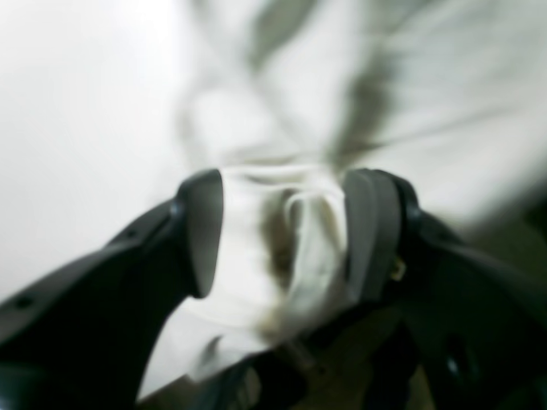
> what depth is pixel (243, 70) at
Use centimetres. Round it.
Around 16 cm
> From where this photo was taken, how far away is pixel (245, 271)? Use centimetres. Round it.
Around 18 cm
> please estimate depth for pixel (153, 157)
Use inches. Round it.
Around 7 in
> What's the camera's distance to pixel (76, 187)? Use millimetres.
Around 219 mm
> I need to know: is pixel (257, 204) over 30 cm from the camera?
Nope
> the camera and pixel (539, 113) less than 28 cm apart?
Yep
